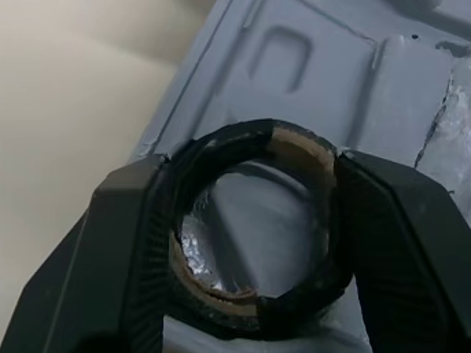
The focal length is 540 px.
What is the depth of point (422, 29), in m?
0.161
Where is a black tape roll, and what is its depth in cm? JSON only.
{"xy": [247, 315], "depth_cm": 9.2}
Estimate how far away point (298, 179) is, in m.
0.115
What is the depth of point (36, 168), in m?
0.136
